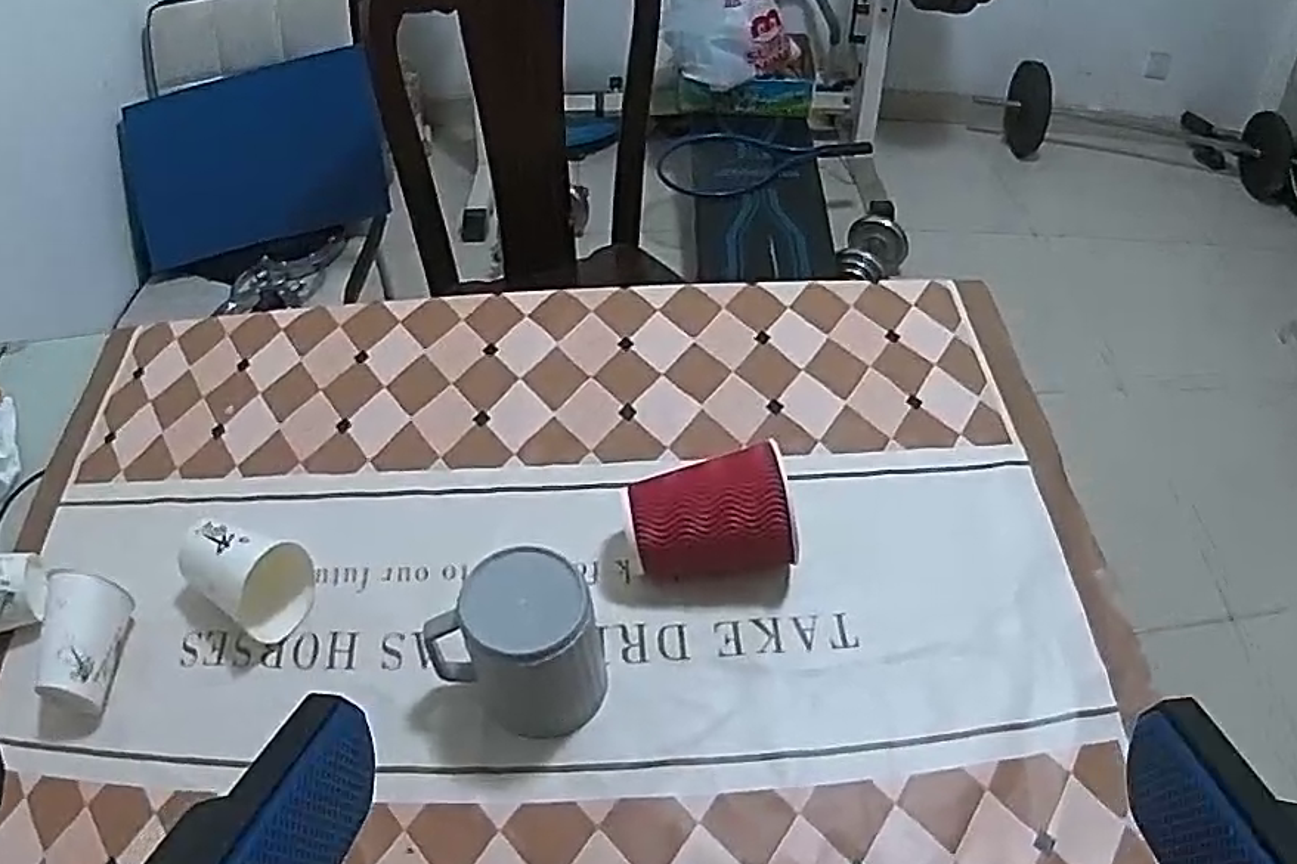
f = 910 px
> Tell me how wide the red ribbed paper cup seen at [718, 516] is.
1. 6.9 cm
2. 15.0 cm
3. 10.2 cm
3. 10.2 cm
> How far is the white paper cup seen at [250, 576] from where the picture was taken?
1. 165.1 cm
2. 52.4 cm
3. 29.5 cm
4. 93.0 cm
2. 52.4 cm
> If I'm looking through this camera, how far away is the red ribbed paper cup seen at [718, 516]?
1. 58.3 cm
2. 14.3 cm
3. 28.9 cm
1. 58.3 cm
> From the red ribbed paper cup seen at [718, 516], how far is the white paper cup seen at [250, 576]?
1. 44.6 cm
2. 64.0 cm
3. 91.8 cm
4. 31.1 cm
4. 31.1 cm
